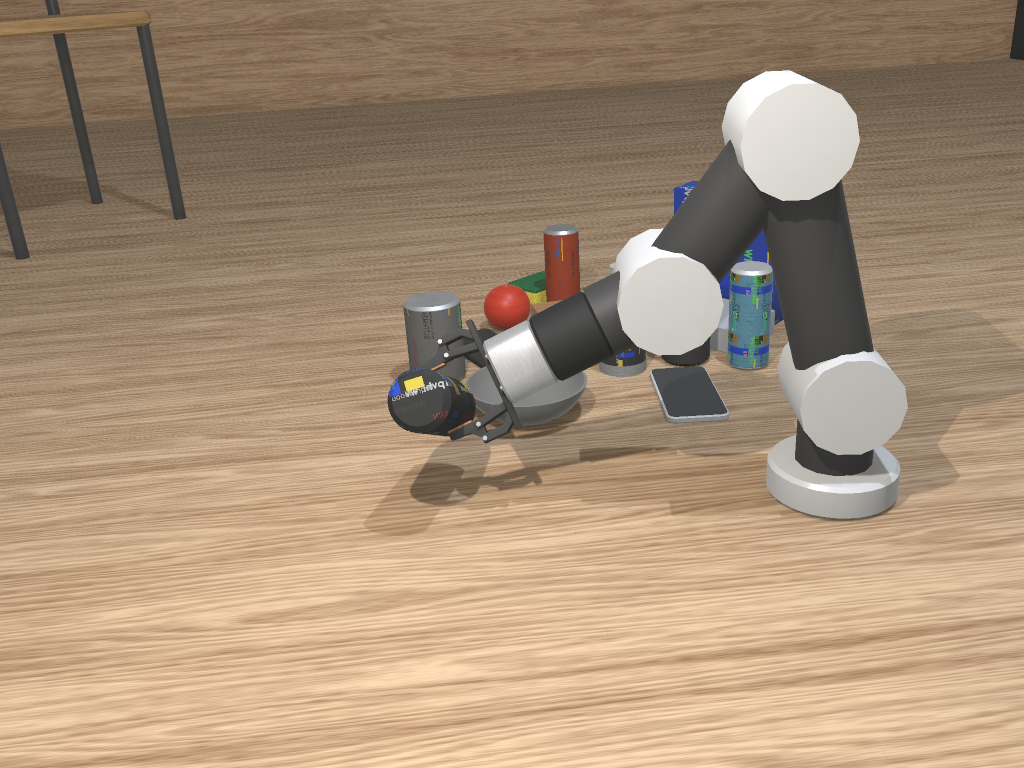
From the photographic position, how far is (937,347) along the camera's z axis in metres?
1.289

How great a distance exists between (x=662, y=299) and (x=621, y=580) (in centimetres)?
25.4

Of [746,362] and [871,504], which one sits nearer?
[871,504]

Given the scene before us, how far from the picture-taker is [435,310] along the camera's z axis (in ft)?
3.996

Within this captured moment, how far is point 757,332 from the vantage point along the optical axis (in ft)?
4.030

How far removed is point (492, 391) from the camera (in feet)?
3.929

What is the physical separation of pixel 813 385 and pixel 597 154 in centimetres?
199.4

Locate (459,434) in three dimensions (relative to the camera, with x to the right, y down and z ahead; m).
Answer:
(-0.051, 0.049, 0.939)

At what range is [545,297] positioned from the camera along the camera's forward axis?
1.517 metres

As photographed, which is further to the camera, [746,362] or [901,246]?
[901,246]

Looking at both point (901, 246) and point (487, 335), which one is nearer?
point (487, 335)

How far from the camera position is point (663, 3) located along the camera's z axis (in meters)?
4.144

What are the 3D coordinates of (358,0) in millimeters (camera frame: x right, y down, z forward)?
(-640, -1600, 4015)

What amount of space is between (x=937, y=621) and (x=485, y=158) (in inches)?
87.92

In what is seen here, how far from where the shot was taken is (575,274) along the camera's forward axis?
1.466 m

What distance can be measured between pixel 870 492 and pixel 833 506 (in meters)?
0.036

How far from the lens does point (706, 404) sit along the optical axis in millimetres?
1146
